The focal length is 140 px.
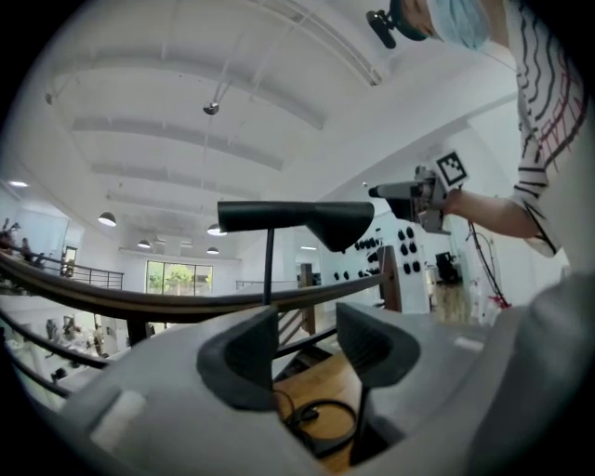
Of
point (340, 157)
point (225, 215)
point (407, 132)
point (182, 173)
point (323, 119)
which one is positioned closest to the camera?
point (225, 215)

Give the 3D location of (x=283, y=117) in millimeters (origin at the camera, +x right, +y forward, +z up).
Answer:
(-379, 2165, 2227)

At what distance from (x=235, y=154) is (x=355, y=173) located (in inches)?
104.85

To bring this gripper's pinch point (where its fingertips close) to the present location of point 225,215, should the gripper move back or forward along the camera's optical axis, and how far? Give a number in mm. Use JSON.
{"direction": "forward", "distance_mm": 60}

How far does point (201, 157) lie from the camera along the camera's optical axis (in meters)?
2.653

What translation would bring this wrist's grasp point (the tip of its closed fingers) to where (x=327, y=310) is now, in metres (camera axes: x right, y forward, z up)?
(0.641, 3.324, -1.949)

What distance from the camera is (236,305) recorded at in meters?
0.378

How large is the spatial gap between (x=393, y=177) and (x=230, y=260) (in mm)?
7023

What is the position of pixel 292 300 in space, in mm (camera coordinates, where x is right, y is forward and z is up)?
(-40, 493, -242)

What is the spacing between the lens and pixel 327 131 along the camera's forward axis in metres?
2.181

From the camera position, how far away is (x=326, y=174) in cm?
208.6

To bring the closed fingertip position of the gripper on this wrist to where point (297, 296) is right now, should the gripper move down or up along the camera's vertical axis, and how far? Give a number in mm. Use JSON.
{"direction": "down", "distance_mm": 179}

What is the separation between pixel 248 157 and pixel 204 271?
5.408 metres

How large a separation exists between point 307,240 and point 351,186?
112.47 inches

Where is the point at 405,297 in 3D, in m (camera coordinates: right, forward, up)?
(2.341, 2.637, -1.405)

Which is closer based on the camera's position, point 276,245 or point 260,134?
point 260,134

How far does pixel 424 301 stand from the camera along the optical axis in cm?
231.8

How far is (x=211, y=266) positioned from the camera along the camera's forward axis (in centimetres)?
569.3

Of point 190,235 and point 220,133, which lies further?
point 190,235

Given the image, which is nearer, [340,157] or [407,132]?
[407,132]

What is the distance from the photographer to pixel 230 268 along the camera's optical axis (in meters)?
5.999

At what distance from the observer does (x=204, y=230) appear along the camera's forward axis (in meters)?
5.309

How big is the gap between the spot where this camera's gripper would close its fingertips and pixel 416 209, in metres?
0.303

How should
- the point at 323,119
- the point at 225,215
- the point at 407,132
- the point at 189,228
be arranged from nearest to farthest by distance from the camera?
the point at 225,215, the point at 407,132, the point at 323,119, the point at 189,228

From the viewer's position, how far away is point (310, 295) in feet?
1.800

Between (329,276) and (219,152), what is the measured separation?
14.520 feet

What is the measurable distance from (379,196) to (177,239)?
7.113 metres
